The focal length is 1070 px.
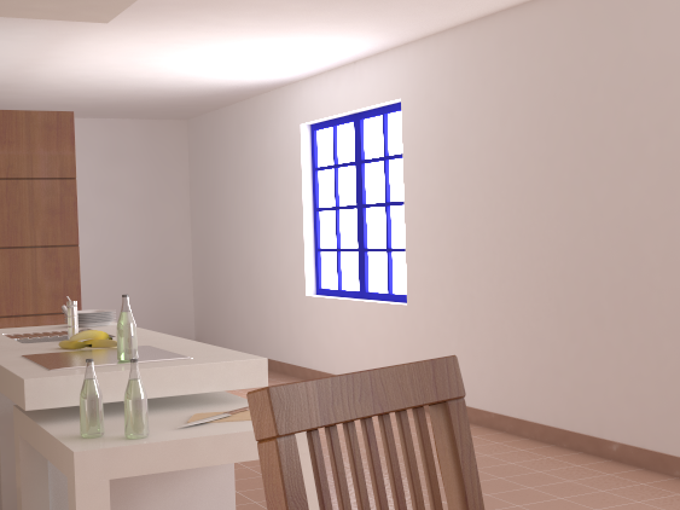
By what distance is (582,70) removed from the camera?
566 cm

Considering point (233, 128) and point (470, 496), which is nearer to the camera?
point (470, 496)

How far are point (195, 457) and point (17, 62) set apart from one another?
17.1 feet

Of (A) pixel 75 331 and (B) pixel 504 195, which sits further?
(B) pixel 504 195

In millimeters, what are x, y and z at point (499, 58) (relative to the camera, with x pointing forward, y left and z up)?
(6337, -945, 1162)

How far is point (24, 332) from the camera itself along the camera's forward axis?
515 centimetres

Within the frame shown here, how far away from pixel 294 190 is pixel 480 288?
2912 millimetres

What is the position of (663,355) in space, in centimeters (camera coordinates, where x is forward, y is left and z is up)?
(518, -158, -49)

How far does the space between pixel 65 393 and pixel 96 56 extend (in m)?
4.49

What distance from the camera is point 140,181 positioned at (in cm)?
1142

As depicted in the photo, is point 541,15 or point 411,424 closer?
point 541,15

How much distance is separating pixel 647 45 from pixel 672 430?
1.88 m

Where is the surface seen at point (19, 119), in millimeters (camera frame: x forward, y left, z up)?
(6295, 1866, 792)

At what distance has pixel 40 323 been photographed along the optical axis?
6.35m

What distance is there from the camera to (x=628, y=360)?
5.41 metres

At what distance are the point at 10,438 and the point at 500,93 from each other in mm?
3479

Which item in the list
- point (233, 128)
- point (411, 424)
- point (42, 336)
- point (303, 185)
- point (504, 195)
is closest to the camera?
point (42, 336)

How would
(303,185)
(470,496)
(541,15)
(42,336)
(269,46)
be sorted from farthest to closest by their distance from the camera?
(303,185) → (269,46) → (541,15) → (42,336) → (470,496)

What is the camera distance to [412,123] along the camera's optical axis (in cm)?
729

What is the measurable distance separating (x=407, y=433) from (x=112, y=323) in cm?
439

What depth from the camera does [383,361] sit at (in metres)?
7.79

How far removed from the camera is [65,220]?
641 cm

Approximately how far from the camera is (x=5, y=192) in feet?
20.5
